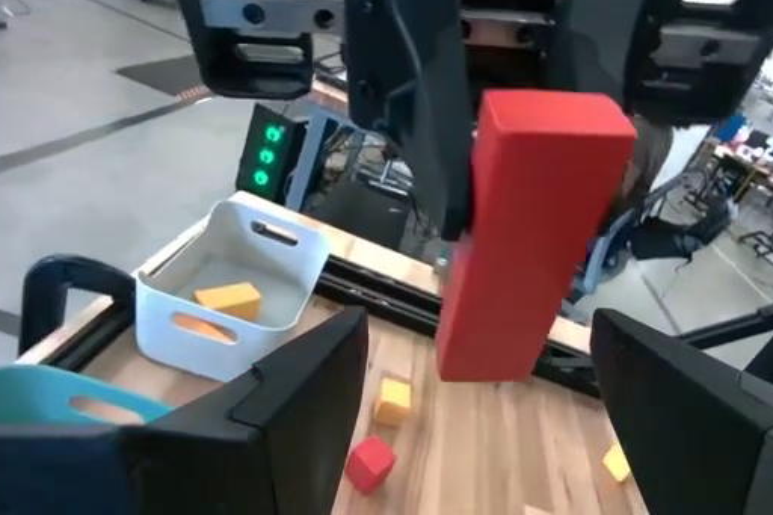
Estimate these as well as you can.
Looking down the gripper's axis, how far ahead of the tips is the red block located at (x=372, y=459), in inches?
8.8
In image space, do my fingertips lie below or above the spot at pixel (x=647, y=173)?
below
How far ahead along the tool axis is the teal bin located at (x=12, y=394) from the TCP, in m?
0.151
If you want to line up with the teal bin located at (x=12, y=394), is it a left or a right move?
left
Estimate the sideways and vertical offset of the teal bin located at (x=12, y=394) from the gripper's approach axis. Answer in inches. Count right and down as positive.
[-10.9, 5.2]
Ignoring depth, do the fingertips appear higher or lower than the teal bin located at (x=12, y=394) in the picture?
higher
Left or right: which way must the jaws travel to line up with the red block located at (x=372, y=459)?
left
